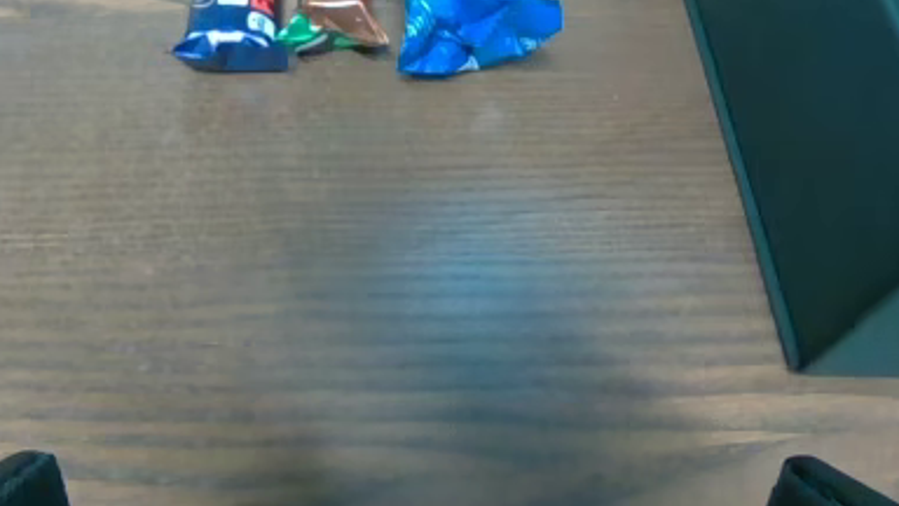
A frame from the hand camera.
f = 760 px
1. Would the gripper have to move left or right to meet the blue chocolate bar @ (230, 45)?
left
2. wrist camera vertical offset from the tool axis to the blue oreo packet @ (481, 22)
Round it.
up by 2 centimeters
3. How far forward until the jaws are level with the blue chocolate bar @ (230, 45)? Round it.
approx. 19 centimeters
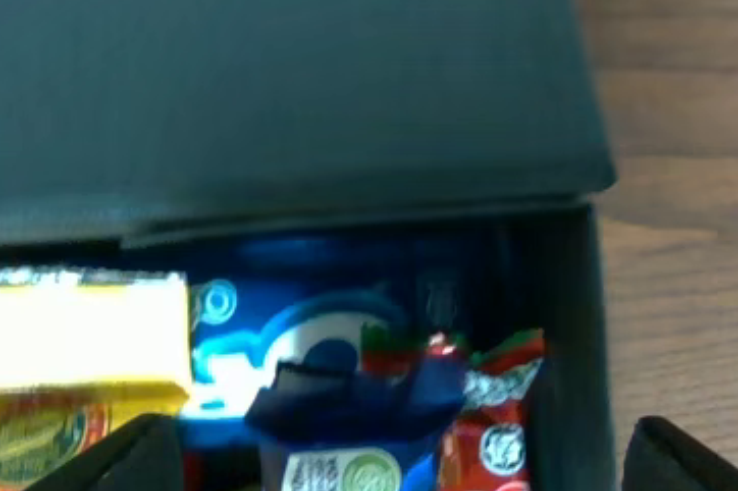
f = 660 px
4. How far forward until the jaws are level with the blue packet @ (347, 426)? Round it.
approx. 2 centimeters
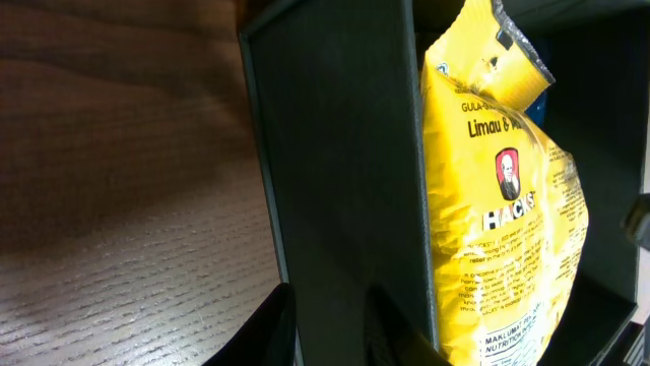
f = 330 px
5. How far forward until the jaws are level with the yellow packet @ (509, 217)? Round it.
approx. 2 centimeters
